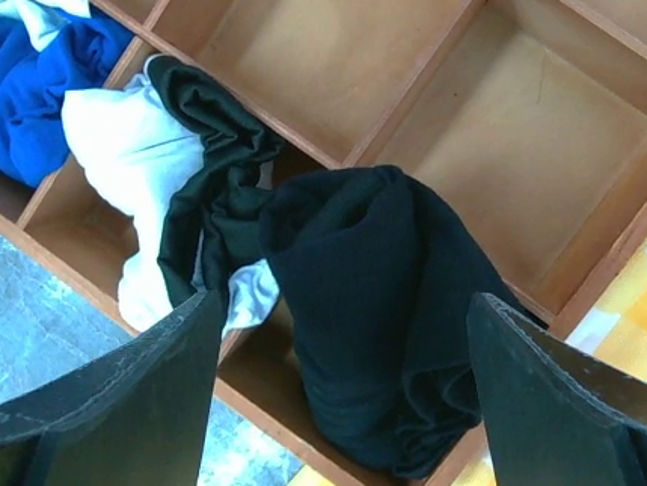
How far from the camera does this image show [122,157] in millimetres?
202

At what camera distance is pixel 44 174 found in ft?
0.686

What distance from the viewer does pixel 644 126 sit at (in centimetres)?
21.5

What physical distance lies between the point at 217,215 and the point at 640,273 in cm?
15.3

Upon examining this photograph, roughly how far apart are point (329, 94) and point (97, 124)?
8.8cm

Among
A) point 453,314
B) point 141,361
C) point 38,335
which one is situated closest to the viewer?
point 141,361

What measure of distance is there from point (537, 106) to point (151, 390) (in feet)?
0.599

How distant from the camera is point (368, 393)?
0.192 m

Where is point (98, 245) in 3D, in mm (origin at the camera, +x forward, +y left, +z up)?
(242, 90, -1)

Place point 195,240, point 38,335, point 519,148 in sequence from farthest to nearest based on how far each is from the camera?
point 38,335
point 519,148
point 195,240

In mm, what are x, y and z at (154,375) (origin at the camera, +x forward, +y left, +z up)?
(99, 28, -22)

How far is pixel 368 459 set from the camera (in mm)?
206

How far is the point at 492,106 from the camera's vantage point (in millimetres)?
225

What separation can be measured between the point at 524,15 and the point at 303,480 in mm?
205

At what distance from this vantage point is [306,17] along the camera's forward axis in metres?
0.233

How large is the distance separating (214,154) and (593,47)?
0.133 meters

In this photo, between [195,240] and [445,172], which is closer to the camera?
[195,240]

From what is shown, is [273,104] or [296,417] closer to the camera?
[296,417]

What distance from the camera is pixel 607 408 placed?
7.6 cm

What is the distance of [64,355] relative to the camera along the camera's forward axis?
0.888ft

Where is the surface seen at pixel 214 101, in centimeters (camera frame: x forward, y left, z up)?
(18.9, 3.5, 4.5)

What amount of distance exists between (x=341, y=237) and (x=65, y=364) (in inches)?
6.55
